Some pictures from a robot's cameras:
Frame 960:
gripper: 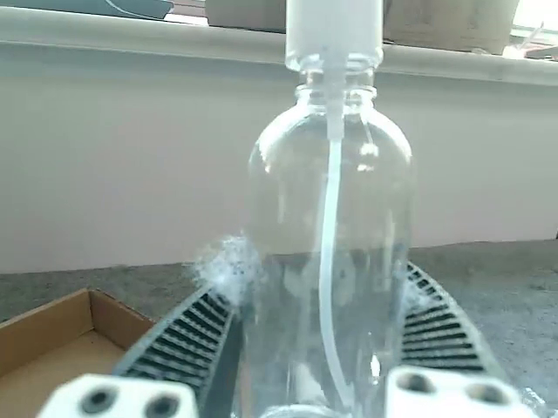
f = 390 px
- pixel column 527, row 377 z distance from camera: 13.3 inches
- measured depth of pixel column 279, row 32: 15.9 inches
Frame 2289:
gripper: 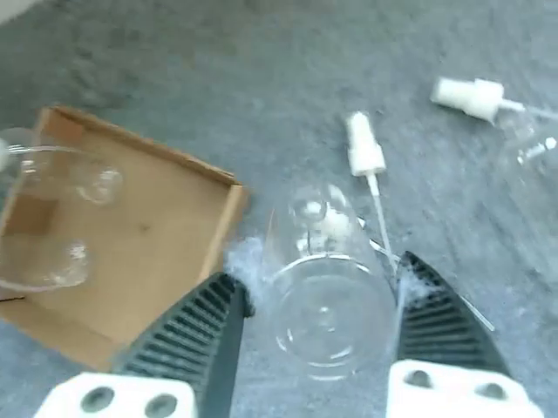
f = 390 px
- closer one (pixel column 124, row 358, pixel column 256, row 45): pixel column 124, row 358
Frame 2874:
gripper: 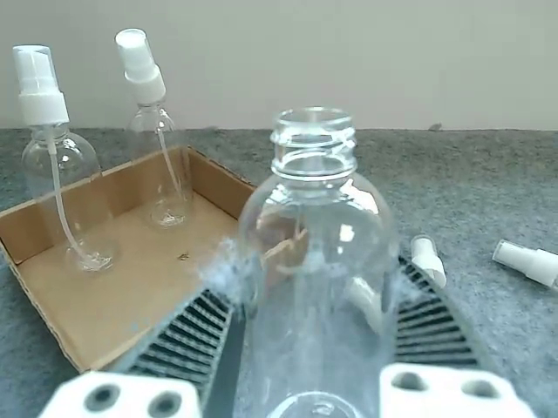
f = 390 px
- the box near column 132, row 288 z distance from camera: 10.5 inches
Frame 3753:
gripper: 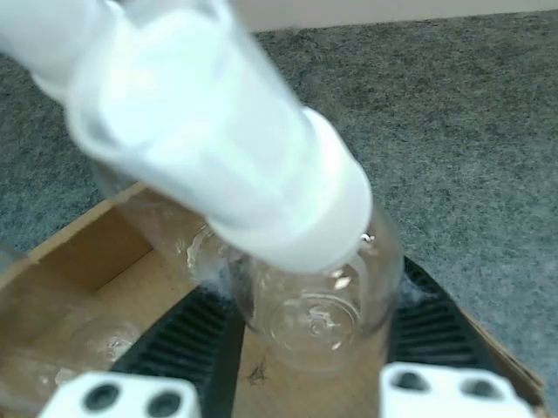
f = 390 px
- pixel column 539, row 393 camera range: 4.3 inches
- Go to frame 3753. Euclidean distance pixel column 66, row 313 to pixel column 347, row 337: 5.2 inches
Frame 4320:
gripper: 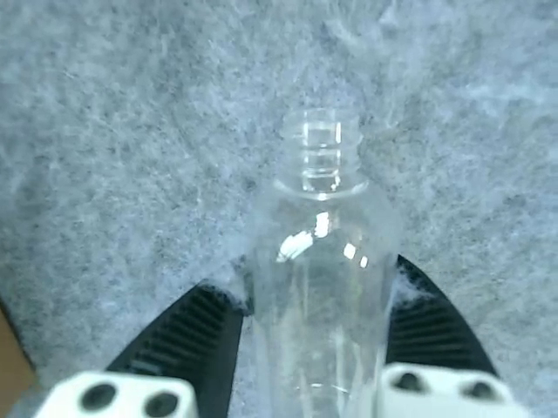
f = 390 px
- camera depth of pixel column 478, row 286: 5.3 inches
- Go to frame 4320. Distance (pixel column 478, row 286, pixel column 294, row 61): 3.8 inches
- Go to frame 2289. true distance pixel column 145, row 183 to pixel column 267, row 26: 6.0 inches
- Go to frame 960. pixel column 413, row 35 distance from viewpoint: 19.2 inches
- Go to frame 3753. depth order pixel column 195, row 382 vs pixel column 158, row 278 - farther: pixel column 158, row 278
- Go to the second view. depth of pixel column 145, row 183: 12.3 inches
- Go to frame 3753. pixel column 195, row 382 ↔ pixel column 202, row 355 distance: 0.3 inches
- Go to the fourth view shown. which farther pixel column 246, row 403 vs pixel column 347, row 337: pixel column 246, row 403
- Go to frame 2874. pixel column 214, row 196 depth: 13.3 inches
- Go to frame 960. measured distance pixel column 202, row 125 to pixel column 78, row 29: 5.8 inches
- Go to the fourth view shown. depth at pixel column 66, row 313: 6.8 inches
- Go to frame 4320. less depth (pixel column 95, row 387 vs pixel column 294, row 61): pixel column 95, row 387
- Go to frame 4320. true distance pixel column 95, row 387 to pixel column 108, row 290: 2.9 inches
